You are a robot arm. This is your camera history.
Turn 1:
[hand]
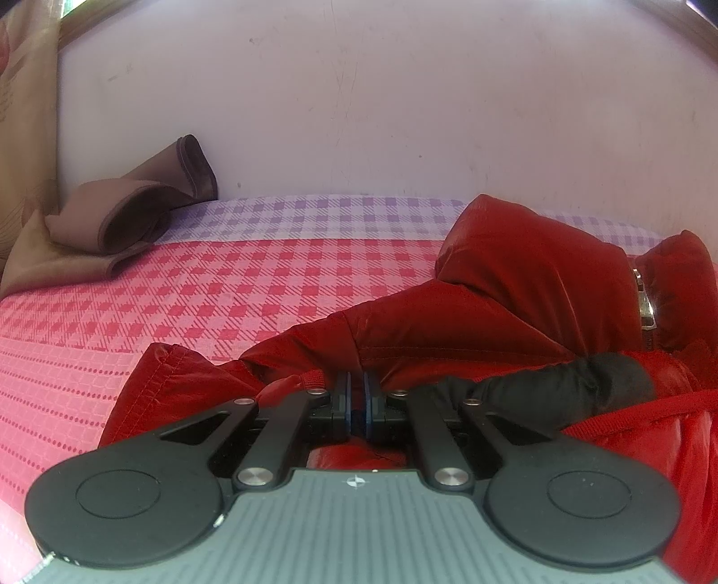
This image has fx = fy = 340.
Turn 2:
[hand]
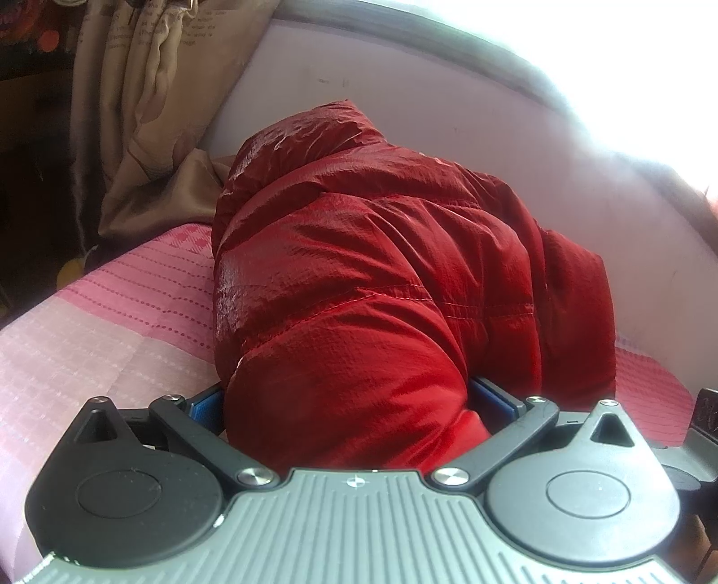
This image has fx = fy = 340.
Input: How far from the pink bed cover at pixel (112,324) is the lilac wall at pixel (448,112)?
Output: I get 56.6 cm.
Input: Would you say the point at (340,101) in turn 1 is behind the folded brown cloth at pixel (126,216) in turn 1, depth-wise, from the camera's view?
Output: yes
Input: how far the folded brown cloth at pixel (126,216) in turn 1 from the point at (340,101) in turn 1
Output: Around 26.3 cm, point to point.
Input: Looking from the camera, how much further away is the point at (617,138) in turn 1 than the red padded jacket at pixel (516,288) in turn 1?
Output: Close to 12.2 cm.
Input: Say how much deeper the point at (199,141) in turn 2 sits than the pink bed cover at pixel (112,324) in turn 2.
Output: It's 33.9 cm deeper.
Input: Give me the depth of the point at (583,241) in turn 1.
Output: Approximately 16.7 cm.
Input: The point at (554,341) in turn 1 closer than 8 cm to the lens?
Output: no
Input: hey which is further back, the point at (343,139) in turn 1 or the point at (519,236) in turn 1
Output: That would be the point at (343,139) in turn 1.
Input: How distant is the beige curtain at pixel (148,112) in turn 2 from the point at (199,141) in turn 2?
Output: 18.0 cm or so.
